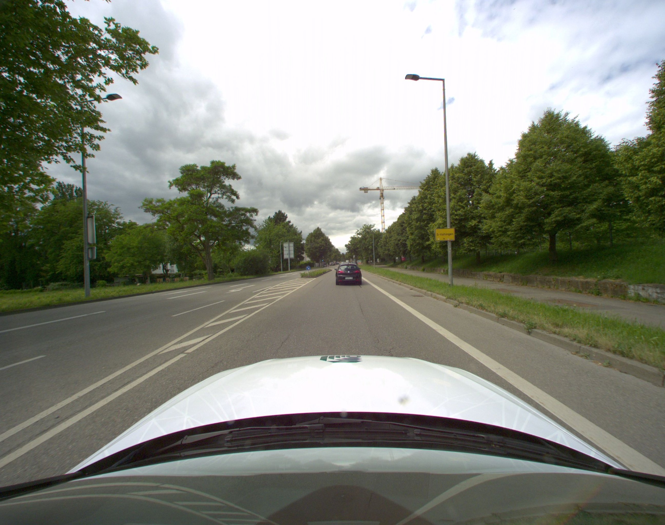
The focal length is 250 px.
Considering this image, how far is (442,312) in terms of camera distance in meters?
6.98

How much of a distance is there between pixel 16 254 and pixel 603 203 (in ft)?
337

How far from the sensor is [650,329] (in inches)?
177

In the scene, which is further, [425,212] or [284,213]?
[284,213]

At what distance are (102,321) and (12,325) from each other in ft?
8.21

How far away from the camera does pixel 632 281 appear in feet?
33.0

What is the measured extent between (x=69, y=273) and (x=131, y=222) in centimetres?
1868

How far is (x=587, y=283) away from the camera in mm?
11791

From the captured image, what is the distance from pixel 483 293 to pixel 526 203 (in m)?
8.21

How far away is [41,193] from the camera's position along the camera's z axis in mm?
11578

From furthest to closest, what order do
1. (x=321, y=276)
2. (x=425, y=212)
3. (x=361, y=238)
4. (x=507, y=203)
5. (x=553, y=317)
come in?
(x=361, y=238) → (x=425, y=212) → (x=321, y=276) → (x=507, y=203) → (x=553, y=317)

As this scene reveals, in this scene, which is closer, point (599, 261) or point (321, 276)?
point (599, 261)

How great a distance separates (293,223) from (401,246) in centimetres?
3544

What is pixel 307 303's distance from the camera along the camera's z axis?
9160mm

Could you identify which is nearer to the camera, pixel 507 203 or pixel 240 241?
pixel 507 203

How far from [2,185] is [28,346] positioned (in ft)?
36.1

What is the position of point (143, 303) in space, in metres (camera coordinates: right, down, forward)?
(-8.13, 1.78, 10.44)

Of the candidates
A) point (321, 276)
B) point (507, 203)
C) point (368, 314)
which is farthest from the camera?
point (321, 276)

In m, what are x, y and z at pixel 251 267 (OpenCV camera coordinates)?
(-11.12, 0.79, 32.19)

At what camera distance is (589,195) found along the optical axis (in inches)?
493

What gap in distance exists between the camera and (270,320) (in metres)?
6.47

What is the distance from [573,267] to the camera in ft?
46.4

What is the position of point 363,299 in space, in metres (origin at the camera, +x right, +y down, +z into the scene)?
(1.03, 1.49, 9.74)
